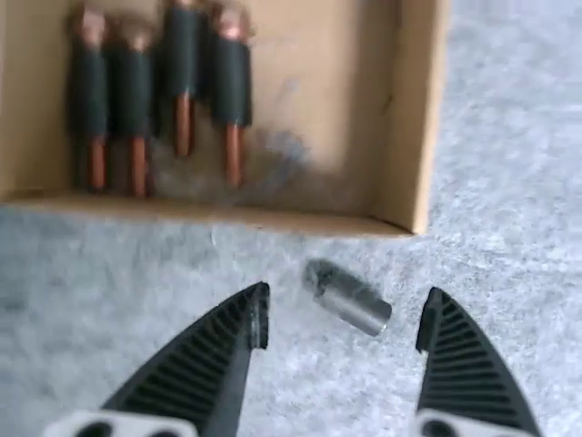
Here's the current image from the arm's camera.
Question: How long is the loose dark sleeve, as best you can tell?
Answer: 4.5 cm

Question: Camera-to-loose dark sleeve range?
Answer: 18.8 cm

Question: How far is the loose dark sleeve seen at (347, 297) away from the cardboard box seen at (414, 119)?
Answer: 8.3 cm

